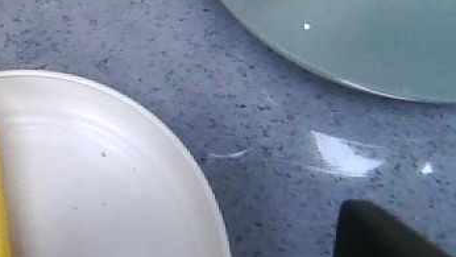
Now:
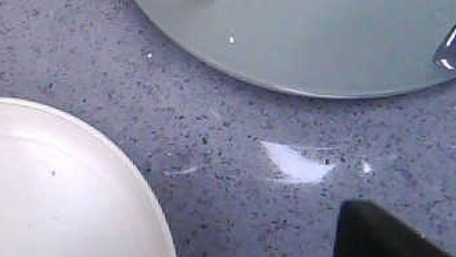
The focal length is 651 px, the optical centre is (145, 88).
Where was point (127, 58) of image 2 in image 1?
[188, 38]
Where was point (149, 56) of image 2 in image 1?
[212, 37]
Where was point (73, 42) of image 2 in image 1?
[131, 16]
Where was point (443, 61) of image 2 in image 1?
out of view
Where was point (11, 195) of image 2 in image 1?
[59, 174]
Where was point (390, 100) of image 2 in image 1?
out of view
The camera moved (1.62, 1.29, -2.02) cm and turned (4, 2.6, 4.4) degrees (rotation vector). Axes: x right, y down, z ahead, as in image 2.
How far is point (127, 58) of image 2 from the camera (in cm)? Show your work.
Match in image 1: (188, 38)
Lens distortion: small
Without the rotation = (188, 38) rotated by (-4, -2.6, -4.4) degrees = (156, 82)
Parallax in x = 156 - 127 = 29 px
Pixels from centre = 156 - 145 = 11 px
Depth = (focal length * move right - pixels from centre * move ahead) / parallax = (651 * 1.62 - 11 * (-2.02)) / 29 = (1054.62 - (-22.22)) / 29 = 1076.84 / 29 = 37.1 cm
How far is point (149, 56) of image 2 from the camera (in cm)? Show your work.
Match in image 1: (212, 37)
Lens distortion: small
Without the rotation = (212, 37) rotated by (-4, -2.6, -4.4) degrees = (180, 79)
Parallax in x = 180 - 149 = 31 px
Pixels from centre = 180 - 145 = 35 px
Depth = (focal length * move right - pixels from centre * move ahead) / parallax = (651 * 1.62 - 35 * (-2.02)) / 31 = (1054.62 - (-70.7)) / 31 = 1125.32 / 31 = 36.3 cm
